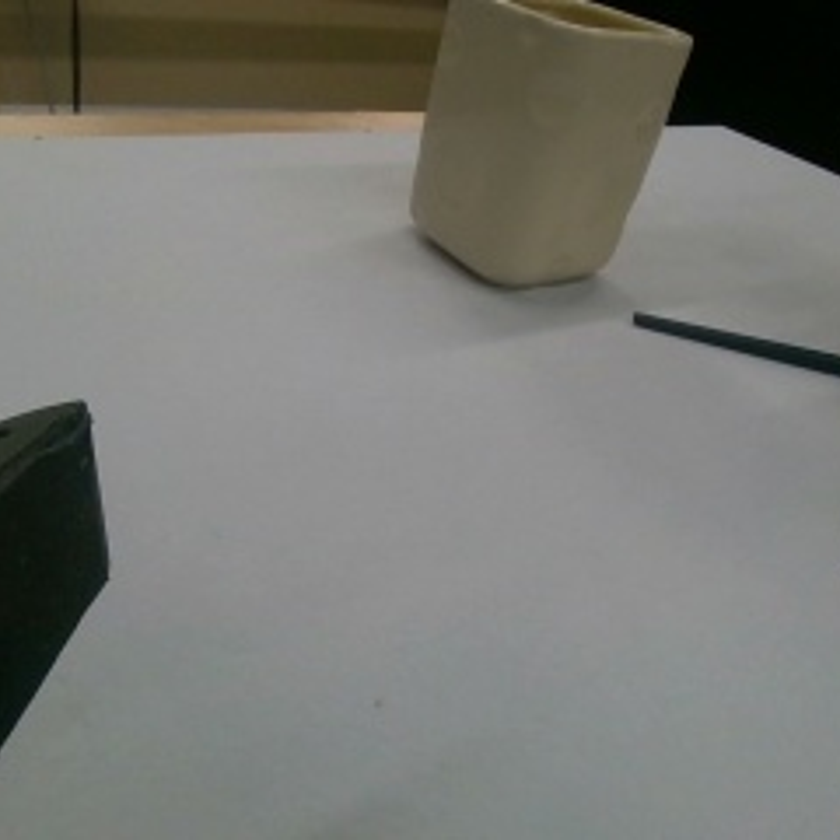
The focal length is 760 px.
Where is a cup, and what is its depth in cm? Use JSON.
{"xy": [540, 145], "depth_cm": 29.3}
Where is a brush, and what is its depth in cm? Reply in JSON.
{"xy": [799, 362], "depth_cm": 33.1}
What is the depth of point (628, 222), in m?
0.44
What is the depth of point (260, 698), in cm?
16.1
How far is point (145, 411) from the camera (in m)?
0.23
